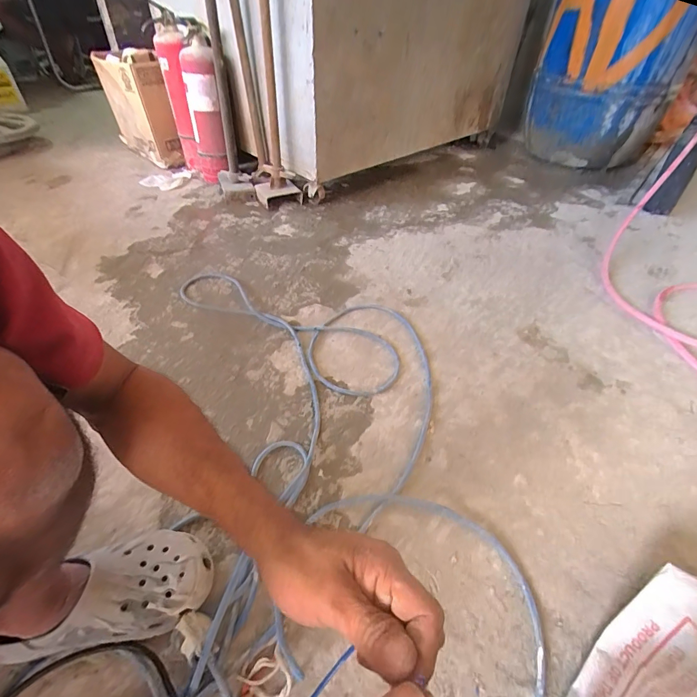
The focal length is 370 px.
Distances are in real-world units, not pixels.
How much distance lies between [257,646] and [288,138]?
1217mm

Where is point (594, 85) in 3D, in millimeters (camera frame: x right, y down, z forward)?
(793, -849, 1186)

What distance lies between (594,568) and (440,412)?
30.8 centimetres

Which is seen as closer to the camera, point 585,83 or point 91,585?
point 91,585

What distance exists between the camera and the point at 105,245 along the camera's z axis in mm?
1029

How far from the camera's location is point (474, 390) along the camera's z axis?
2.350 ft

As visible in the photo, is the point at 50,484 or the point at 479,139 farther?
the point at 479,139

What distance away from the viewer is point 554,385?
2.386ft

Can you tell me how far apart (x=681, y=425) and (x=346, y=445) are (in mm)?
610

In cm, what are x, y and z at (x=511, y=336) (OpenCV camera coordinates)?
(36.4, -2.8, 82.4)

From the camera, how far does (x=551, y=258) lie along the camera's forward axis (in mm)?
1046

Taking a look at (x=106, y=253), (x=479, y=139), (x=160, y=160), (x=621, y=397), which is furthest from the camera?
(x=479, y=139)

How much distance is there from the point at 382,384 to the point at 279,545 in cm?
50.5

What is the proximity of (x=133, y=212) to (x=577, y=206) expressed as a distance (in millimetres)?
1458

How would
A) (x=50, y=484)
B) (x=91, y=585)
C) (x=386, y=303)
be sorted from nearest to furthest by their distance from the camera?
(x=50, y=484) < (x=91, y=585) < (x=386, y=303)

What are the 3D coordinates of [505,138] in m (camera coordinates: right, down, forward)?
(0.728, -0.972, 1.701)

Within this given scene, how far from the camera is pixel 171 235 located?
1095 millimetres

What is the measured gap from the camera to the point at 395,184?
136.7 cm

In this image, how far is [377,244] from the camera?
1.077 metres

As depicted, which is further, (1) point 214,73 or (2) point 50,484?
(1) point 214,73

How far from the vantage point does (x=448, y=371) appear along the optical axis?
74.6 centimetres

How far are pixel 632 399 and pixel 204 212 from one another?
1252mm

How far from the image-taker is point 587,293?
93.6cm
